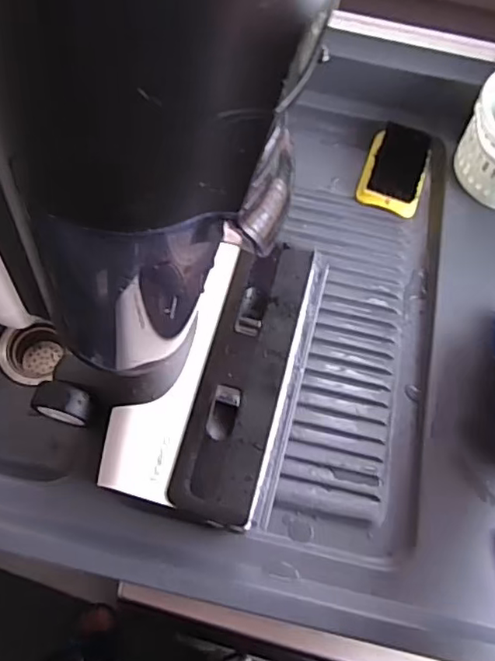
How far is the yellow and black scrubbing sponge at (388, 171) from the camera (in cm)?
66.8
